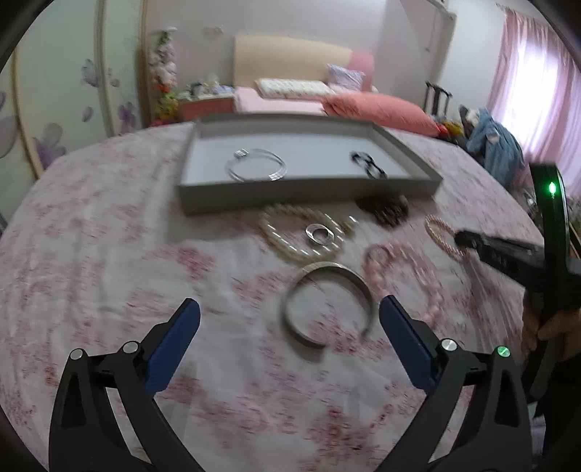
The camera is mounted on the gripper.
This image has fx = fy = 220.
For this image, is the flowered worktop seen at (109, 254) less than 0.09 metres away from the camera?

No.

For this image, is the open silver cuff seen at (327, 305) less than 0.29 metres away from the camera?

Yes.

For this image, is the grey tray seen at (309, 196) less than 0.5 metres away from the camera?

Yes.

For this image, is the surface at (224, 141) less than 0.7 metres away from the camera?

Yes.

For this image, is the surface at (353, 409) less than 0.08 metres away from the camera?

No.

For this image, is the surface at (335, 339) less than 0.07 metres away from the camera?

No.

